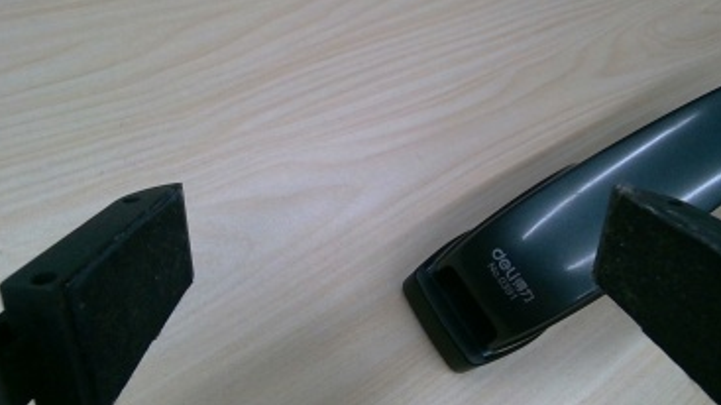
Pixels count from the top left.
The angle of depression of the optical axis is 60 deg.
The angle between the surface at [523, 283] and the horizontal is 20 deg.
